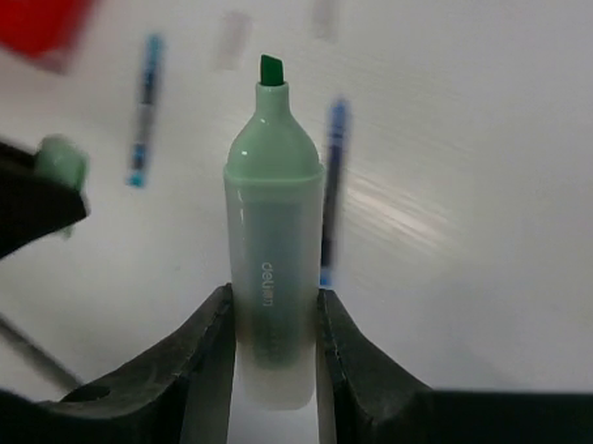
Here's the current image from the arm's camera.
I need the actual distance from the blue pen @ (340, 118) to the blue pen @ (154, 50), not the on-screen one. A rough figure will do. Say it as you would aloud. sixteen centimetres
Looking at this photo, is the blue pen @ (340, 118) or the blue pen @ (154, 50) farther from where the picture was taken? the blue pen @ (154, 50)
